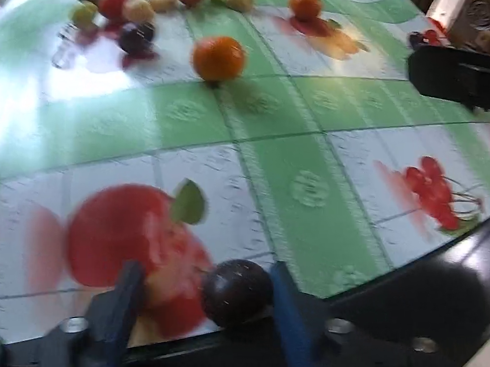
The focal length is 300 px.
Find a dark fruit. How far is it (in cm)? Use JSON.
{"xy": [237, 289], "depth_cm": 11.0}
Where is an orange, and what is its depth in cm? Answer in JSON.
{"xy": [218, 56], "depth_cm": 17.4}
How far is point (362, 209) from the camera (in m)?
0.153
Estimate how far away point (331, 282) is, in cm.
13.0
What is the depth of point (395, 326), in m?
0.113
